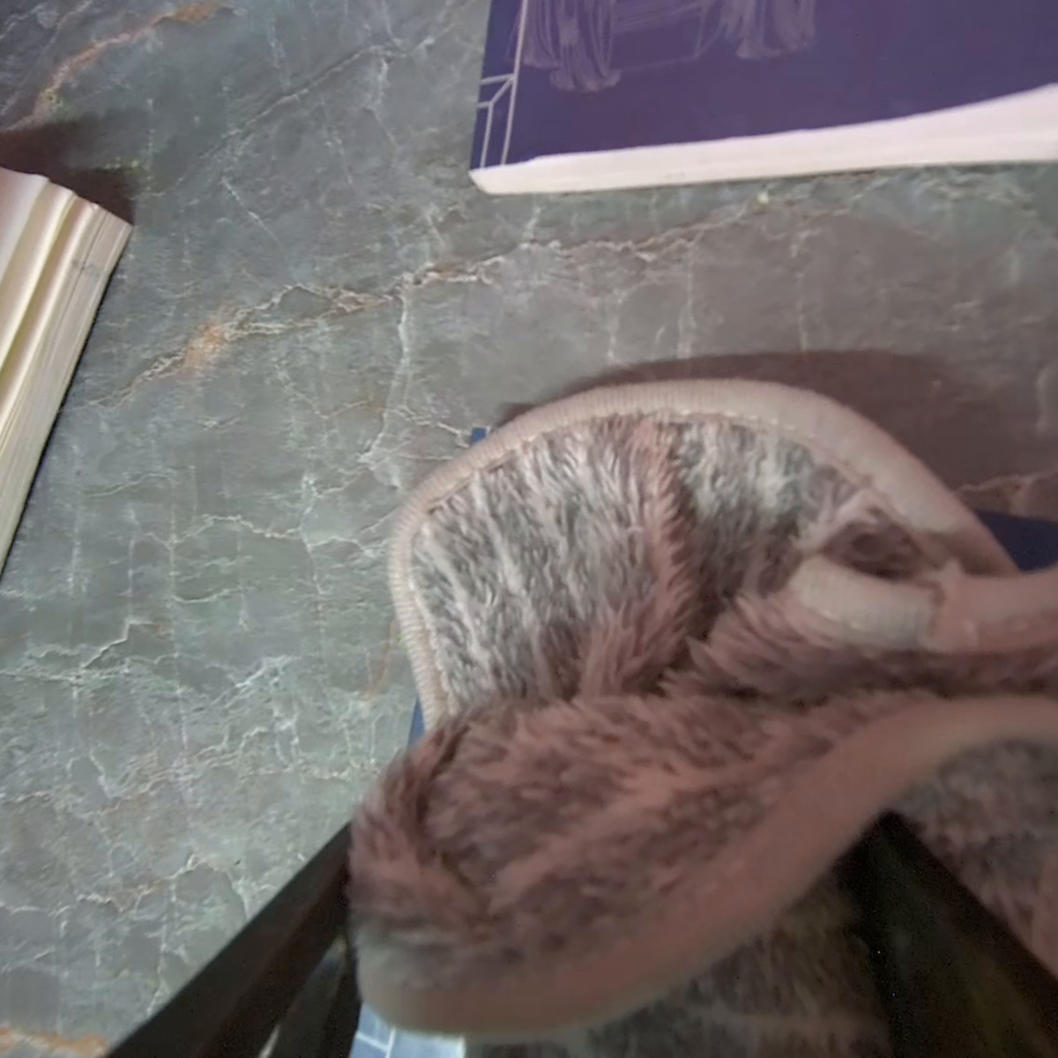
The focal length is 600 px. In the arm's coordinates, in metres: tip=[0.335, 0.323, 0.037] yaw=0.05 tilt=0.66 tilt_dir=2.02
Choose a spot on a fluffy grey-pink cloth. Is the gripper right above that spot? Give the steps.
Fluffy grey-pink cloth: at (607, 567)
Going straight down, the gripper lands at: (657, 805)
Offset right in the picture ≈ -0.006 m
Offset up in the picture ≈ 0.045 m
Picture right, in the arm's axes = (cos(yaw), sin(yaw)) = (cos(0.05), sin(0.05)) = (0.999, 0.050)
Picture up, in the arm's axes = (-sin(yaw), cos(yaw)) = (-0.050, 0.999)
Move = offset right × picture right + offset up × picture up = -0.006 × (0.999, 0.050) + 0.045 × (-0.050, 0.999) = (-0.008, 0.045) m
Target = tip + move = (0.335, 0.323) + (-0.008, 0.045) = (0.327, 0.368) m
Distance to move = √((-0.008)² + 0.045²) = 0.046 m
Lined up (within 0.02 m)? 0.046 ≥ 0.02, so no
